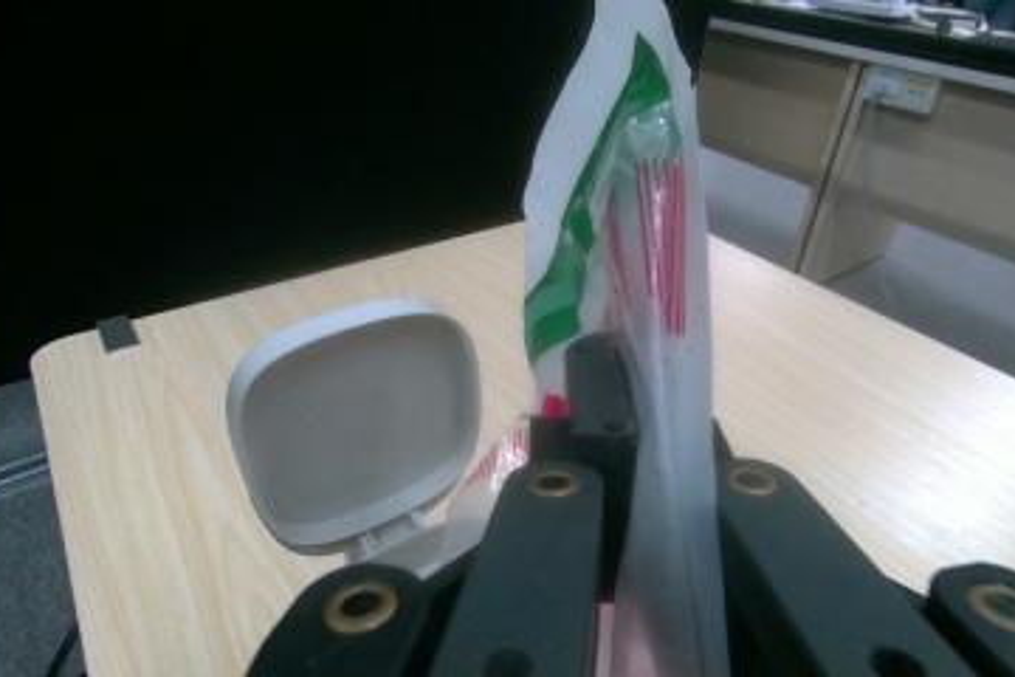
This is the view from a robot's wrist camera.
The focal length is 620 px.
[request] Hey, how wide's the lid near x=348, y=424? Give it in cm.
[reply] 8 centimeters.
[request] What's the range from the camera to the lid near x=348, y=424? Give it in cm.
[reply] 18 centimeters.
